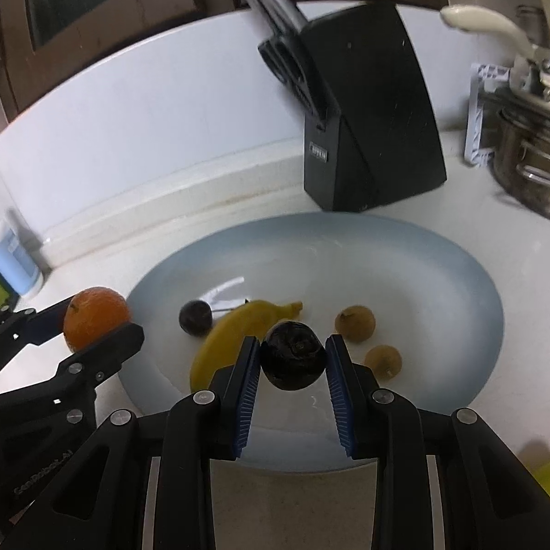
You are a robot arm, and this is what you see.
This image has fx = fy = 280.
Would denying that the dark plum is to the right of the knife block seen at x=371, y=114 be a mistake? -> no
If a grayscale depth render shows close things white and distant things black, which would be whiter, the dark fruit seen at x=294, y=357 or the banana? -> the dark fruit
If a marble started at the knife block seen at x=371, y=114 and rolled straight toward the left edge of the photo, would it cross the photo's centre line? -> yes
If the dark fruit seen at x=294, y=357 were turned to face the dark plum, would it be facing to the left or right in the photo? -> left
Assuming x increases rightward, does the pale blue plate seen at x=463, y=275 have a larger x-coordinate than the image's centre pixel? -> yes
